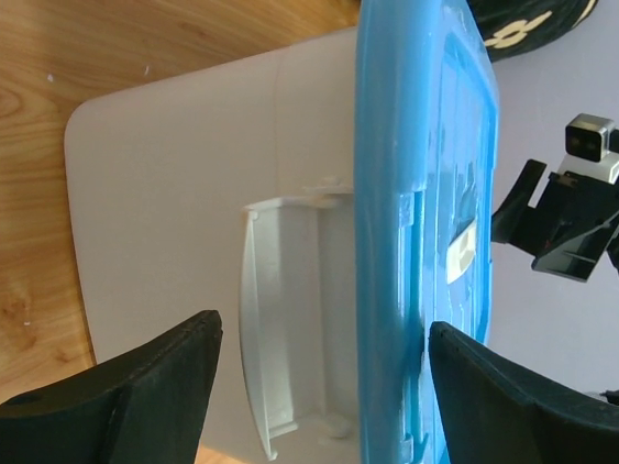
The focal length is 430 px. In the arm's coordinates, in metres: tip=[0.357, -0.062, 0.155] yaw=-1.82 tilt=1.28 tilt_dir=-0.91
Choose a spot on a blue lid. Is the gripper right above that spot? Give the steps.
Blue lid: at (426, 125)
Spot straight below the gripper: (322, 321)
Offset right in the picture ≈ -0.006 m (as if seen from straight overhead; perspective puts the point's pixel right of the landing spot)
Offset up in the picture ≈ 0.061 m
Picture right, in the arm's axes = (cos(yaw), sin(yaw)) = (cos(-1.82), sin(-1.82)) = (-0.247, -0.969)
Picture up, in the arm's axes = (-sin(yaw), cos(yaw)) = (0.969, -0.247)
Move = offset right × picture right + offset up × picture up = -0.006 × (-0.247, -0.969) + 0.061 × (0.969, -0.247) = (0.061, -0.009) m
Target = tip + move = (0.357, -0.062) + (0.061, -0.009) = (0.418, -0.071) m
Distance to move = √(0.061² + (-0.009)²) = 0.062 m
Lined up (within 0.02 m)? 0.062 ≥ 0.02, so no
